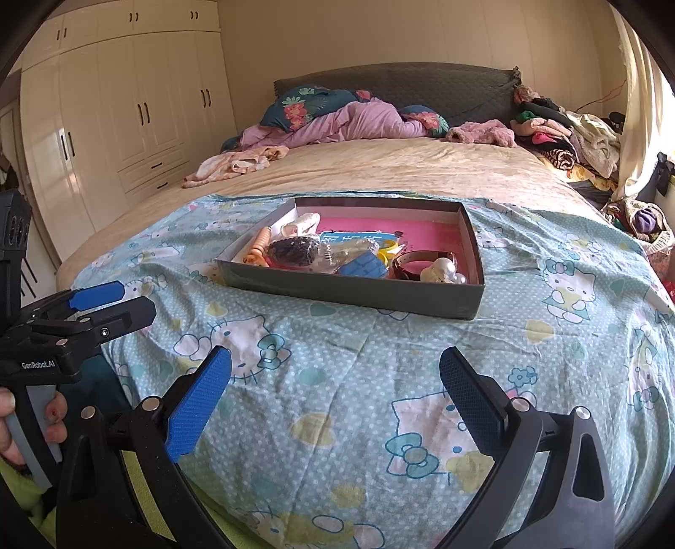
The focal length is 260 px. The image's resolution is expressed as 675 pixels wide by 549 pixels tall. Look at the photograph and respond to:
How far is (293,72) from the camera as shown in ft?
6.343

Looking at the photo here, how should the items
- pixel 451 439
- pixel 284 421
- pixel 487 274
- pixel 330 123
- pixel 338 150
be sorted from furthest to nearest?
pixel 330 123 > pixel 338 150 > pixel 487 274 > pixel 284 421 > pixel 451 439

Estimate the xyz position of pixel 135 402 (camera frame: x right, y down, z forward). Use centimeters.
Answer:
(-22.1, 13.8, 19.7)

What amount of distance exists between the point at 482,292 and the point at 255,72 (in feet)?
9.909

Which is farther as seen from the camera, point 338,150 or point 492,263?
point 338,150

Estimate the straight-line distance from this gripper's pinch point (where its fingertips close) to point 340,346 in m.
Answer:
0.104

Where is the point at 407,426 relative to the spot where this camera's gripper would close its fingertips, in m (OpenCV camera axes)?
(0.051, 0.072, 0.032)

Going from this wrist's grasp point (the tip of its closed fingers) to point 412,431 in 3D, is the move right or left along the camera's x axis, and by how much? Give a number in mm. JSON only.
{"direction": "right", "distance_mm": 55}

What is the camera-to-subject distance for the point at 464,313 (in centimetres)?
22.3

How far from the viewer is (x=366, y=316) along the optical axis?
0.249 meters

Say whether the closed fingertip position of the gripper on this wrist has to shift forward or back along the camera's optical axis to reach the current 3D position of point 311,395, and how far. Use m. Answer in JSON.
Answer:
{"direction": "forward", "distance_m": 0.060}

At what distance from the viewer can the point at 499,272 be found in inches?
10.47

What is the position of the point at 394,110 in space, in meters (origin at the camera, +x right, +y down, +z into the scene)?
(0.366, -1.028, 1.328)

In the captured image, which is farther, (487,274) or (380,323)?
(487,274)

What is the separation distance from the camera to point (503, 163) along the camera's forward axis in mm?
763

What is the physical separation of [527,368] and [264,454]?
223 millimetres

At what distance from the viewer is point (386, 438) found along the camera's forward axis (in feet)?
0.511

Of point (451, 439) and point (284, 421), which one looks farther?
point (284, 421)

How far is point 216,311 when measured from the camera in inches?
11.10

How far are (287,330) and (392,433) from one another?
0.139 m

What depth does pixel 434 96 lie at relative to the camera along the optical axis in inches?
59.37

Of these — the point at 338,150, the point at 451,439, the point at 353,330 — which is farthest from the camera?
the point at 338,150

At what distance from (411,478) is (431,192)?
532 millimetres

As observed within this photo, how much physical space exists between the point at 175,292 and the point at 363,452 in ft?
1.038

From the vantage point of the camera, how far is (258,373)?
0.210 meters

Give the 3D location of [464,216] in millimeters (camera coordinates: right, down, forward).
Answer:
(193, -90, 346)

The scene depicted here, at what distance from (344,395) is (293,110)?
5.045 feet
